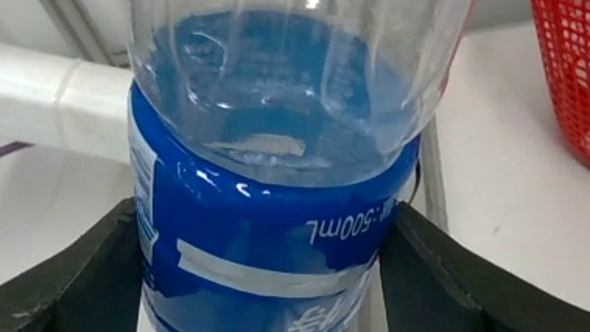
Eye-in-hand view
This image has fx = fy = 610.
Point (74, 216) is 0.0 centimetres above the table.
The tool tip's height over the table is 30.4 centimetres.
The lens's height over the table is 41.6 centimetres.
